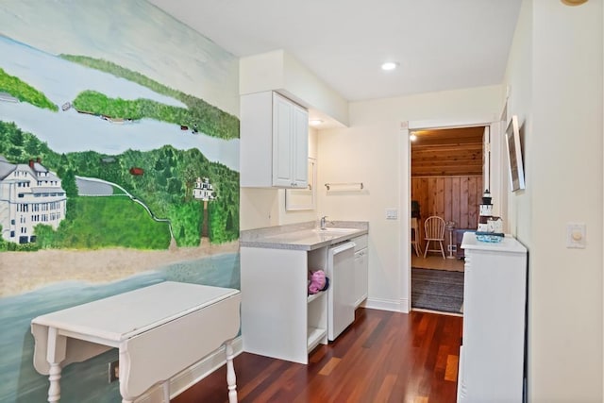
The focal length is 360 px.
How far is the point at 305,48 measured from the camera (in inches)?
109

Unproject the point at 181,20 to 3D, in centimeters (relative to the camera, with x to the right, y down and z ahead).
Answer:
(-78, -117, 235)

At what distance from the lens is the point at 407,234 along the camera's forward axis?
3.95 meters

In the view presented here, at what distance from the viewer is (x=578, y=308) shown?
5.46ft

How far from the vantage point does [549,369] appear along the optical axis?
171cm

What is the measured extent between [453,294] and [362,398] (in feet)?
9.11

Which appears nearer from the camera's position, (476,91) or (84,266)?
(84,266)

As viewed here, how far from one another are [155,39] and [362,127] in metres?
2.54

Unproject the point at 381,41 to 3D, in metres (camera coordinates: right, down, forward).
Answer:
(0.57, -1.16, 2.62)

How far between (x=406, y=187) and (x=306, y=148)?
1291 mm

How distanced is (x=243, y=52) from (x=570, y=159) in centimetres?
226

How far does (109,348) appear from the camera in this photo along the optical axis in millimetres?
1927

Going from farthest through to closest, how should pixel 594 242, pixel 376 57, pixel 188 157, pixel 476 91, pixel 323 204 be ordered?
1. pixel 323 204
2. pixel 476 91
3. pixel 376 57
4. pixel 188 157
5. pixel 594 242

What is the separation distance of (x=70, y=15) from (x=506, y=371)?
2798 mm

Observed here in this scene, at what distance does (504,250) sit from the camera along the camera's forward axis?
6.08 ft

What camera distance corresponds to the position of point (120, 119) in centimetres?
199

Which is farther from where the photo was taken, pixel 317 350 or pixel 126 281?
pixel 317 350

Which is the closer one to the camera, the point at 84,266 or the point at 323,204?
the point at 84,266

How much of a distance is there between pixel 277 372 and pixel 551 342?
168cm

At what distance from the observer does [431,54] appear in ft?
9.41

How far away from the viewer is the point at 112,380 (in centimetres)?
197

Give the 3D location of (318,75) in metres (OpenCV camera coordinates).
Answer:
(0.15, -1.15, 3.32)

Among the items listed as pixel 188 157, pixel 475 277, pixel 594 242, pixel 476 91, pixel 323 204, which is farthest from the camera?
pixel 323 204
